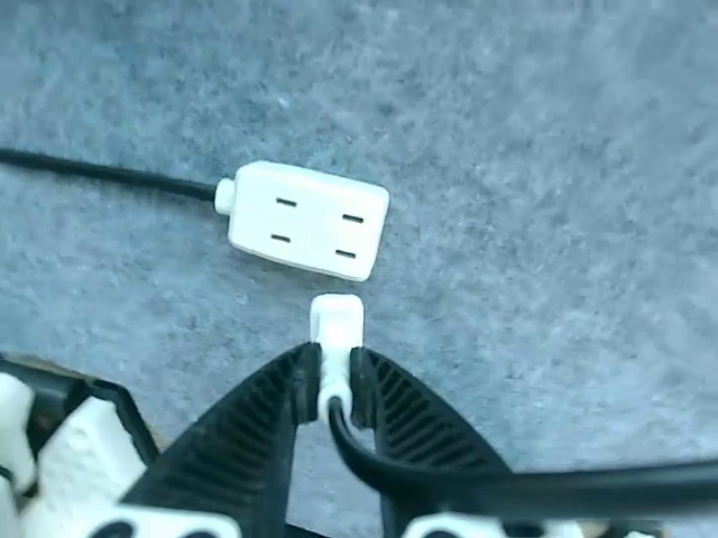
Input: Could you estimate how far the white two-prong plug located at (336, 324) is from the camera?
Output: 14.4 cm
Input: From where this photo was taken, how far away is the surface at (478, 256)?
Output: 17.6 cm
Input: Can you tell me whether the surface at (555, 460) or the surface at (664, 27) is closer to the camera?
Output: the surface at (664, 27)
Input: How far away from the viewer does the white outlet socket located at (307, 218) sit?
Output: 16.0 cm
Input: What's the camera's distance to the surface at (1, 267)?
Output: 19.6 cm
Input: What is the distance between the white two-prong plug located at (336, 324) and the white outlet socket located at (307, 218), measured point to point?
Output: 3.7 cm
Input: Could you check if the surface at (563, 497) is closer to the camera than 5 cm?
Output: no
